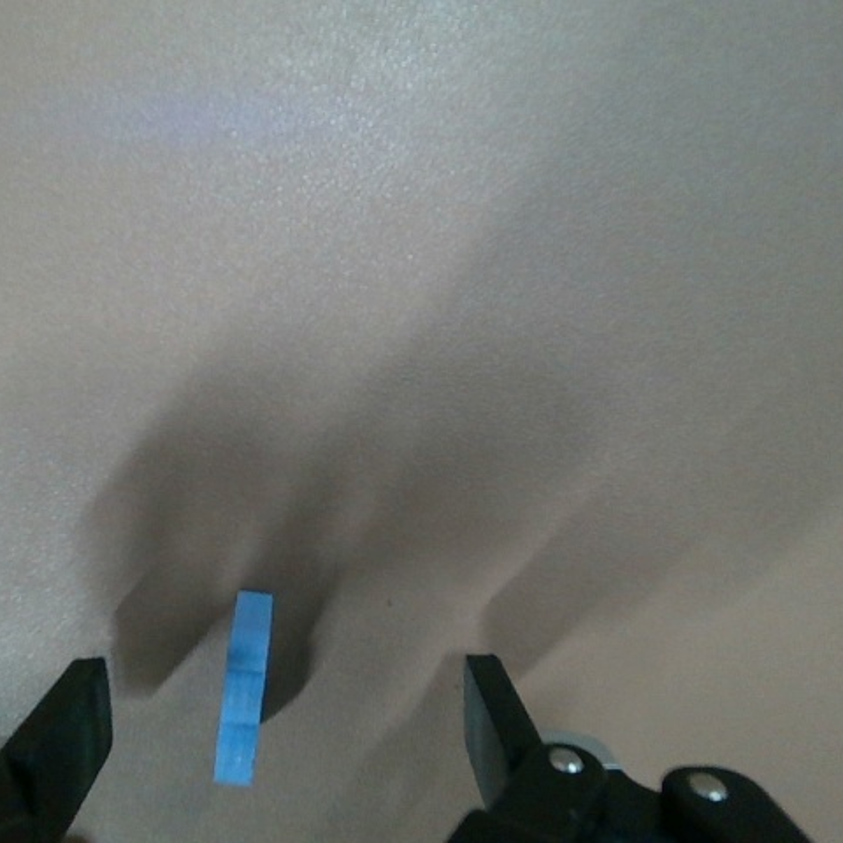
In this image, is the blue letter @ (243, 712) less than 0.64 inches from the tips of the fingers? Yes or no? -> No
